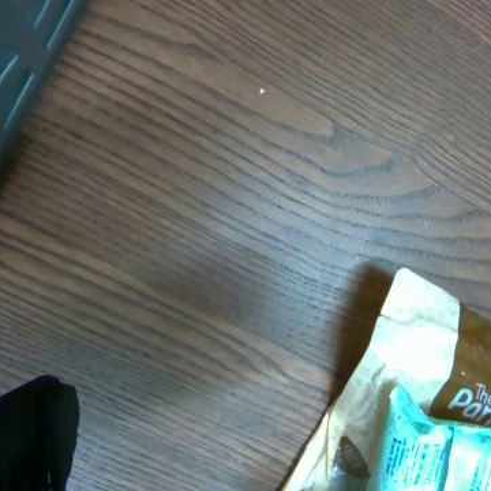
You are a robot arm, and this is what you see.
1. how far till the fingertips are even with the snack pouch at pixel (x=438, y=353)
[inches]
4.0 inches
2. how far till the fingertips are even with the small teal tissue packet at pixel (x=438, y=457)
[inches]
2.6 inches
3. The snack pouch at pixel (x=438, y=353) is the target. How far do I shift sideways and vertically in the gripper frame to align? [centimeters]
right 7.7 centimeters; down 7.1 centimeters
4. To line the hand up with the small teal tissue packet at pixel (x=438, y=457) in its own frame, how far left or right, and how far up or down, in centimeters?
right 7.0 centimeters; down 10.0 centimeters
